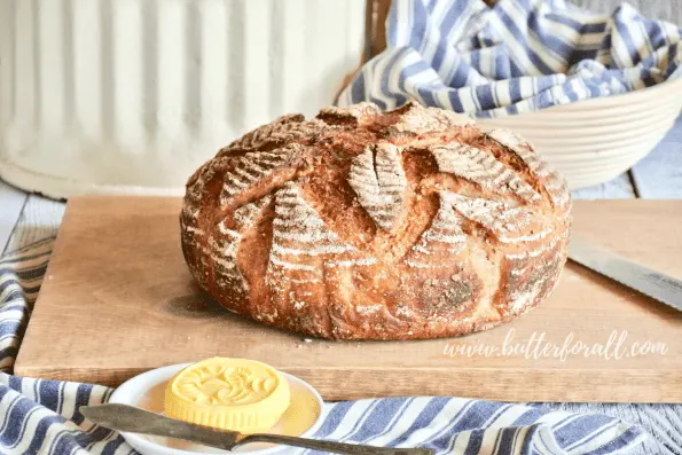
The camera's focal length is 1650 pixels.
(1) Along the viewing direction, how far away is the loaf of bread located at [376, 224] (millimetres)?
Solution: About 948 mm
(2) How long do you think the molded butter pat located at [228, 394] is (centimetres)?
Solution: About 6.5 cm
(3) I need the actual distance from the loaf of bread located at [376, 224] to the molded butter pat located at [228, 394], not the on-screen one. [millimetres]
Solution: About 146 mm
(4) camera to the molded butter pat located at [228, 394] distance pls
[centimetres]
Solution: About 86.5 cm
